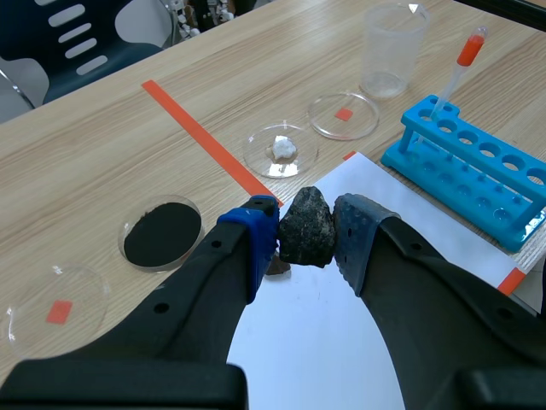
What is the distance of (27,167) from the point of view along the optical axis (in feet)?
1.387

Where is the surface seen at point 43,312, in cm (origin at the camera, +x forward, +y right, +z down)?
(31.2, -21.9, 9.5)

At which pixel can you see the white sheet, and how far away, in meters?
(333, 342), 0.281 meters

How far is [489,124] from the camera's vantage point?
1.370ft

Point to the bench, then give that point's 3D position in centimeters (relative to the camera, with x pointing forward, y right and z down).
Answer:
[103,163], at (41.9, -21.6, -6.0)

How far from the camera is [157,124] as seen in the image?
1.489ft

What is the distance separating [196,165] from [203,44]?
0.275 m

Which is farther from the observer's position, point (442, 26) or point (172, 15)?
point (172, 15)

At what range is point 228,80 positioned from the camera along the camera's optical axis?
500 mm

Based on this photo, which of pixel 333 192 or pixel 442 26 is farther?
pixel 442 26

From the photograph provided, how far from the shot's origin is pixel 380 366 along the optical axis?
0.881 ft

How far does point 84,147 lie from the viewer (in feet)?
1.434

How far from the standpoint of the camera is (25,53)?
0.896 meters

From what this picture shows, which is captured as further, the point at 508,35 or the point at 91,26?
the point at 91,26

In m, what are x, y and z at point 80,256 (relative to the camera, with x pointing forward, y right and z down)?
(0.344, -0.202, 0.047)

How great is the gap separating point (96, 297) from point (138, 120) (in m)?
0.255

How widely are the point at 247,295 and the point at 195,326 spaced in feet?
0.151

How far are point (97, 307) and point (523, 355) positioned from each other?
1.098 ft

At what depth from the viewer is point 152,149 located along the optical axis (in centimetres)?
42.7
